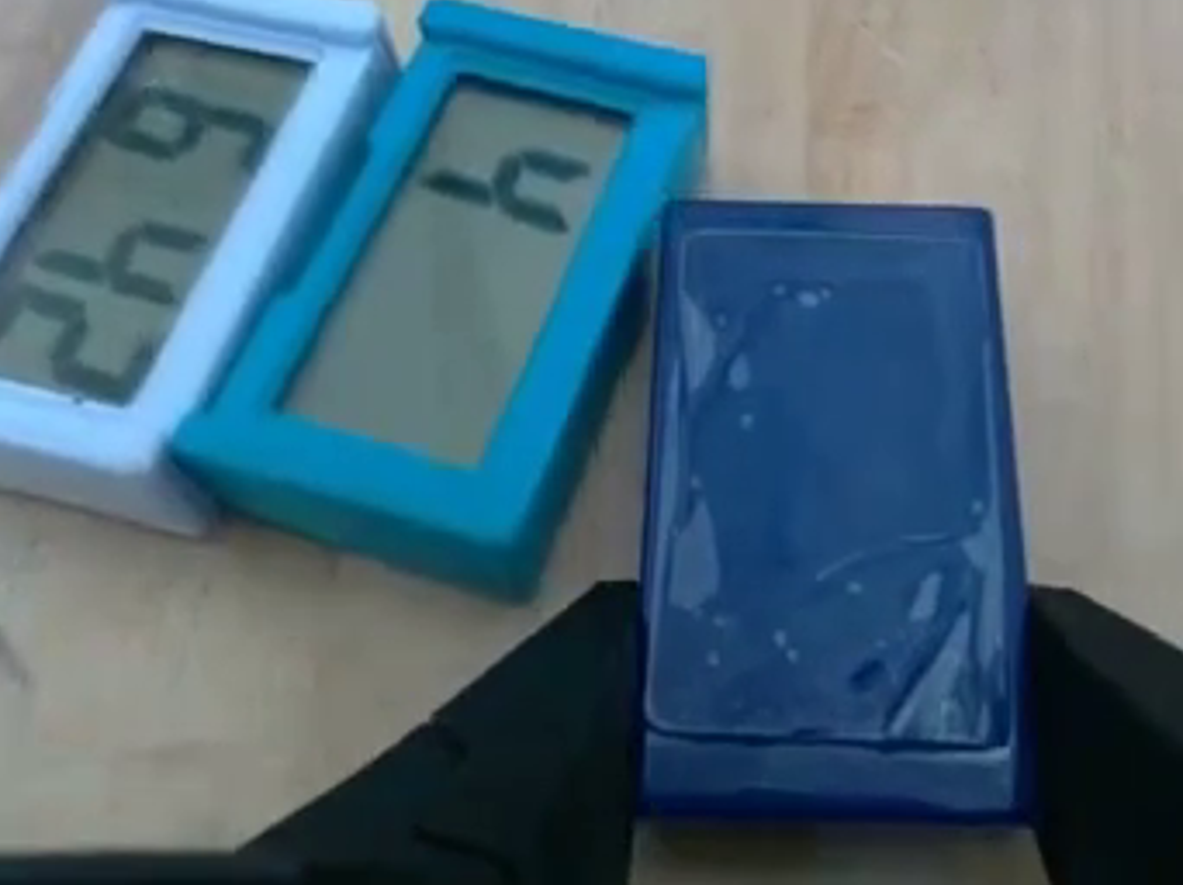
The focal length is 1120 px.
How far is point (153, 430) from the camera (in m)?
0.107
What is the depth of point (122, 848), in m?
0.106
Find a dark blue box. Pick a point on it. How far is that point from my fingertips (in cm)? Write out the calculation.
Where the fingertips would meet: pixel (824, 622), depth ~ 10.9 cm
Dark blue box: pixel (831, 499), depth ~ 10.0 cm
Forward = object depth - fingertip depth = 10.0 - 10.9 = -0.9 cm
Right of the fingertips ~ 0.0 cm
Down from the fingertips ~ -1.2 cm
Total distance = sqrt(forward**2 + right**2 + down**2) = sqrt((-0.9)**2 + 0.0**2 + (-1.2)**2) = 1.5 cm
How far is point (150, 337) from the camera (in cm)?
11.2
